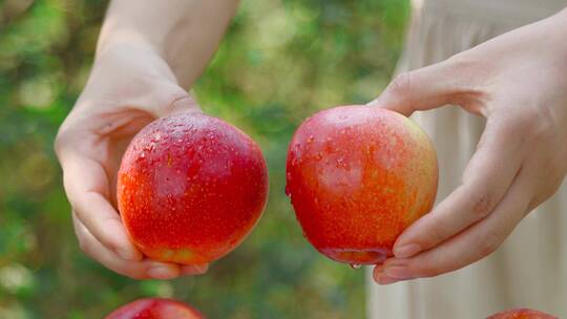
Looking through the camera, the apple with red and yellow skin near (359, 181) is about 686 mm away.
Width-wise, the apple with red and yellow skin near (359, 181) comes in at 75 mm.
